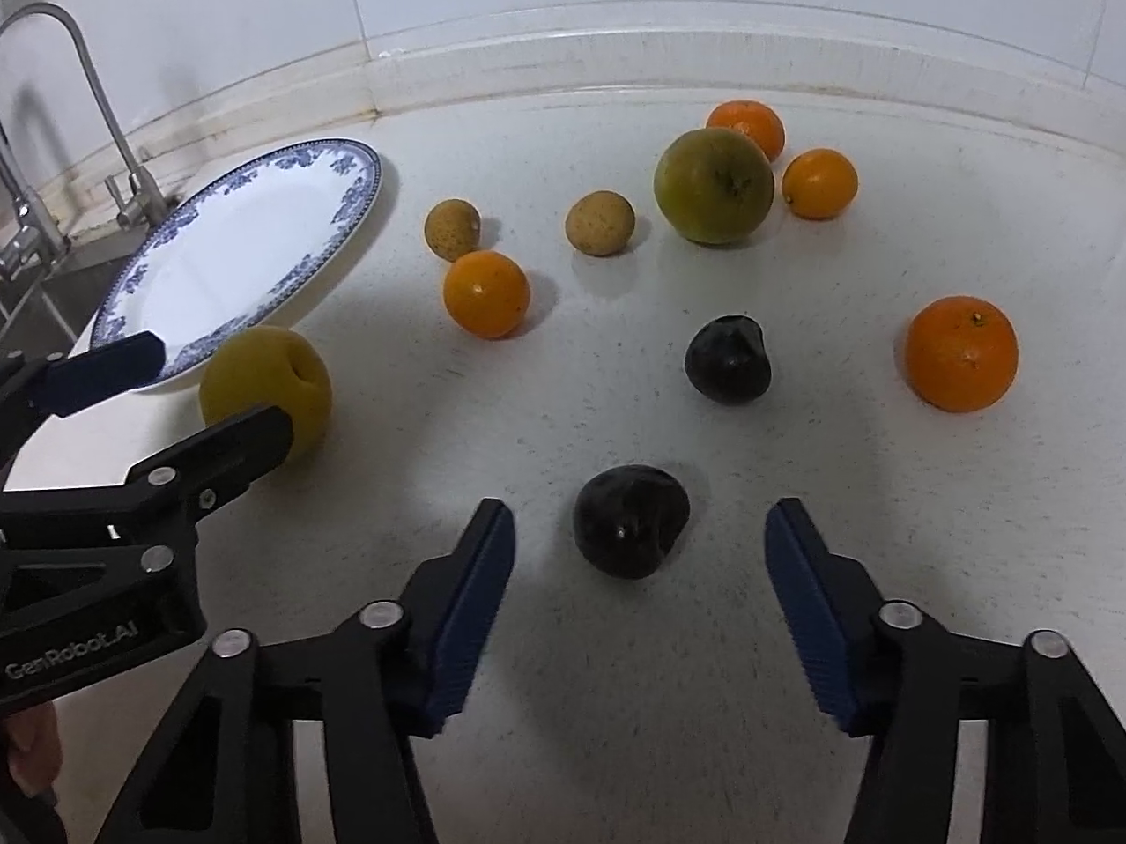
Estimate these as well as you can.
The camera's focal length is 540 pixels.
In real life, the one that is shorter in length out of the big green fruit @ x=714, y=185 and the dark plum is the dark plum.
the big green fruit @ x=714, y=185 is the destination; in depth from the camera, the dark plum goes farther
In image terms, the vertical direction the dark plum must move to reach the big green fruit @ x=714, y=185 is up.
